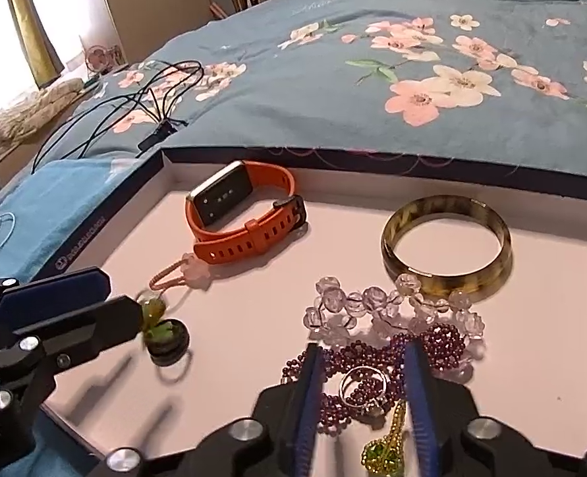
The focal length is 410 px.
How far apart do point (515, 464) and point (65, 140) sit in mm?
979

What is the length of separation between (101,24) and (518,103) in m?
2.48

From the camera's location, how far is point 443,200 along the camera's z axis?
19.7 cm

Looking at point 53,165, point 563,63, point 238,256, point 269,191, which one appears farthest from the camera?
point 563,63

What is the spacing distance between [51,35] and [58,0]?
0.743 feet

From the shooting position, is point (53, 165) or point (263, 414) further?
point (53, 165)

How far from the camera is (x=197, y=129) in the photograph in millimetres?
519

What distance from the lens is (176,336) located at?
0.18 metres

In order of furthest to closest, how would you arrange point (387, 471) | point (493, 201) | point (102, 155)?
point (102, 155) > point (493, 201) > point (387, 471)

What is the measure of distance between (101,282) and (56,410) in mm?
75

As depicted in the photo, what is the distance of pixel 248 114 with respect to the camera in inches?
19.12

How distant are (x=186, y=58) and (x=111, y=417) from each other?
1.04 metres

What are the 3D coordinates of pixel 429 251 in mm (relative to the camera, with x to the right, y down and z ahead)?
(64, 6, 183)

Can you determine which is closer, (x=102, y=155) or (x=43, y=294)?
(x=43, y=294)

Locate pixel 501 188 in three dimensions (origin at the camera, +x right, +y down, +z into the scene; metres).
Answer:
(0.101, -0.026, 0.179)

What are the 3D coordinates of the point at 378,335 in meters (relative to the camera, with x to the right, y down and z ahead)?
(0.033, 0.038, 0.152)

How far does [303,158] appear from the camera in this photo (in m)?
0.23

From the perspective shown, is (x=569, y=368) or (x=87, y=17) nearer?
(x=569, y=368)

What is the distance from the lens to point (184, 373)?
17.0 centimetres

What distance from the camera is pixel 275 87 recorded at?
1.669ft

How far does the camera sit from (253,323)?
0.18 metres

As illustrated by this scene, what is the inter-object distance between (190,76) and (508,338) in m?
0.93

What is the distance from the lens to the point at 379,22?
2.103 ft
